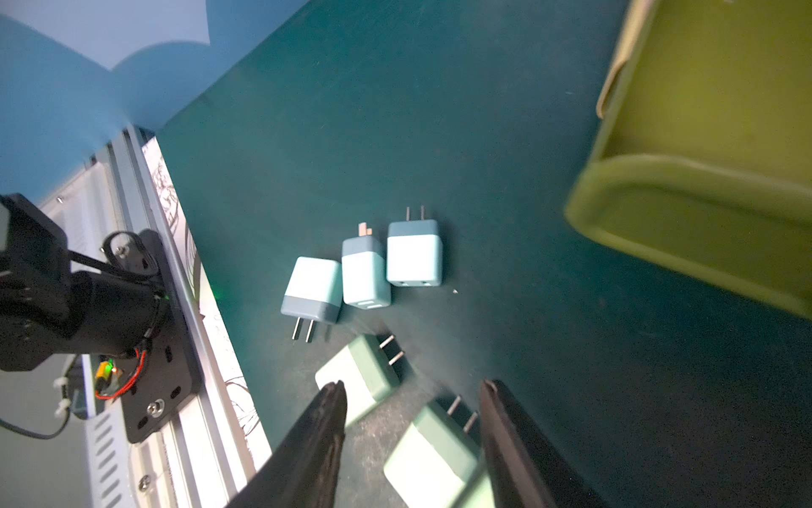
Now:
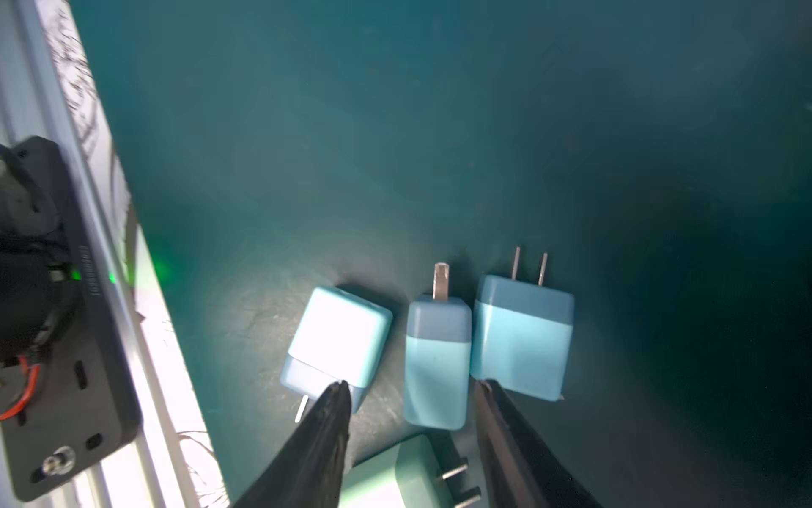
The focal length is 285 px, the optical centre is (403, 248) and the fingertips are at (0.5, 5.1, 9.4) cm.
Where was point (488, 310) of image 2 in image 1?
[390, 239]
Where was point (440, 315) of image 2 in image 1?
[357, 241]
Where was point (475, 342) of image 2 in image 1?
[386, 260]
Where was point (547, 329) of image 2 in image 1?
[423, 239]
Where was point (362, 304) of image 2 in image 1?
[324, 259]
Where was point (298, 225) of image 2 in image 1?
[291, 236]
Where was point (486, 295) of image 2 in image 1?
[389, 233]
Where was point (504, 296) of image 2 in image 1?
[398, 229]
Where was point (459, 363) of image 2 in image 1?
[370, 262]
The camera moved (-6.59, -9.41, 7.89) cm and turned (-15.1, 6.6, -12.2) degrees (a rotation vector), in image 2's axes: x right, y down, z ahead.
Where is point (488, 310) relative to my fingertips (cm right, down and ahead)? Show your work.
Same point in image 1: (390, 239)
Lens distortion: small
With the camera's turn undone = (390, 239) rotated by (15.1, -6.6, 12.2) degrees = (366, 155)
Parallax in y = 155 - 310 = -155 px
Pixels from centre = 155 - 248 = -93 px
Depth = (focal length * move down - pixels from centre * move ahead) / parallax = (285 * (-9.41) - (-93) * 7.89) / (-155) = (-2681.85 - (-733.77)) / (-155) = -1948.08 / (-155) = 12.6 cm
Right of the camera = (x - centre x) * depth / focal length = (488 - 403) * 12.6 / 285 = 3.8 cm
Down from the camera = (y - centre y) * depth / focal length = (310 - 248) * 12.6 / 285 = 2.7 cm
From the fingertips = (right, down, depth) - fingertips = (3.8, 2.7, 12.6) - (0.5, 5.1, 9.4) = (3.3, -2.4, 3.2) cm
Between the fingers? no
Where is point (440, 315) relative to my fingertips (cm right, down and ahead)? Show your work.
Same point in image 1: (357, 241)
Lens distortion: small
With the camera's turn undone = (357, 241) rotated by (15.1, -6.6, 12.2) degrees = (331, 149)
Parallax in y = 149 - 315 = -166 px
Pixels from centre = 149 - 248 = -99 px
Depth = (focal length * move down - pixels from centre * move ahead) / parallax = (285 * (-9.41) - (-99) * 7.89) / (-166) = (-2681.85 - (-781.11)) / (-166) = -1900.74 / (-166) = 11.5 cm
Right of the camera ~ 1.5 cm
Down from the camera ~ 2.5 cm
From the fingertips = (right, down, depth) - fingertips = (1.5, 2.5, 11.5) - (0.5, 5.1, 9.4) = (1.0, -2.6, 2.1) cm
Between the fingers? no
